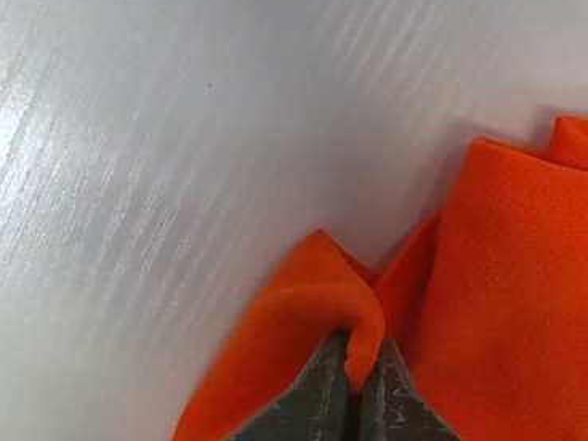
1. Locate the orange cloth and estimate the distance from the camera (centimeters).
(350,310), 14.9 cm
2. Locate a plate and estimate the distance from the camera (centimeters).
This image doesn't seem to have a plate in it.
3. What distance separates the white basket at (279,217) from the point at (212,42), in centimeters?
The camera can't see the white basket from here.
